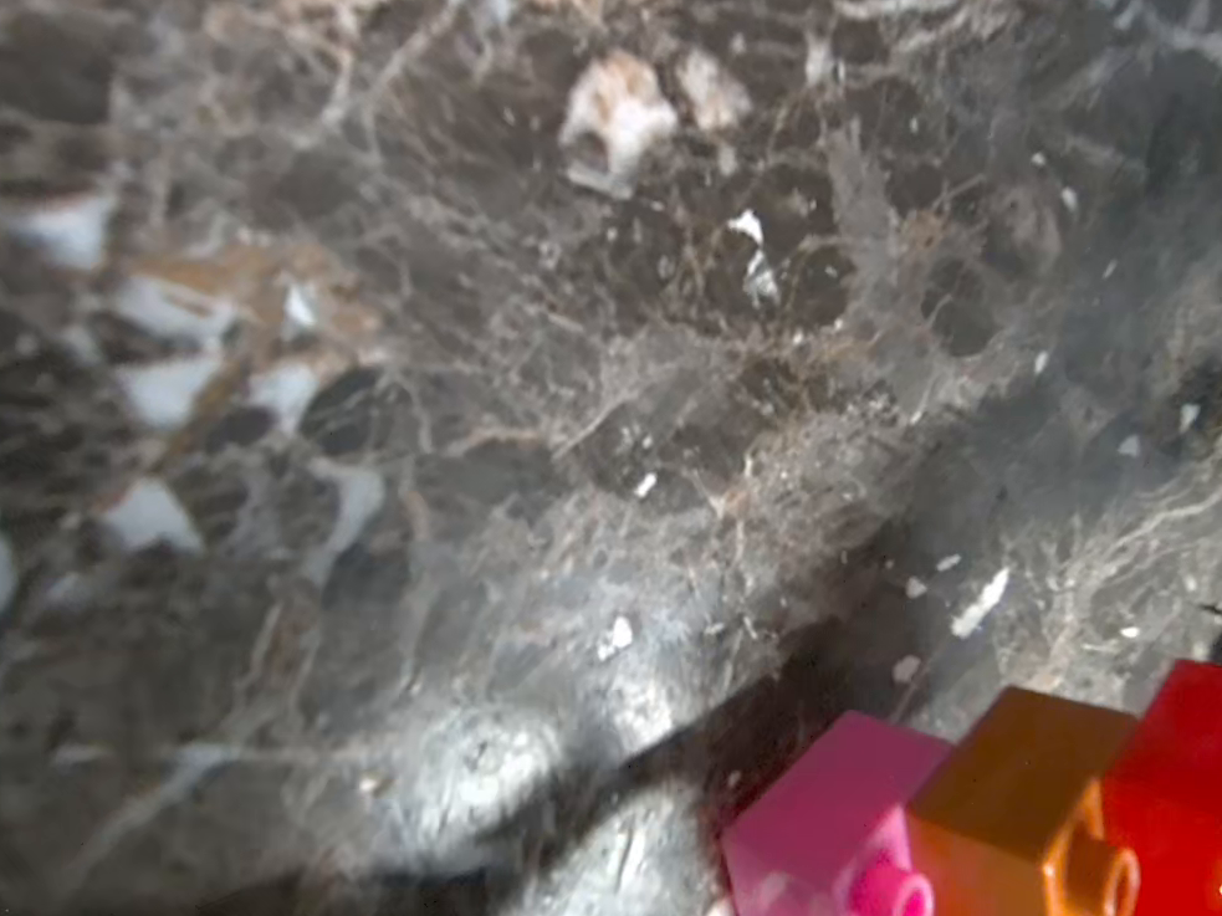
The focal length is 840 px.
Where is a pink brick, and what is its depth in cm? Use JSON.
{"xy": [829, 890], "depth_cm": 10.3}
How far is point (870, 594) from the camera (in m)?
0.136
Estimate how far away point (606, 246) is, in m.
0.100
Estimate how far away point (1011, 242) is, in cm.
14.9
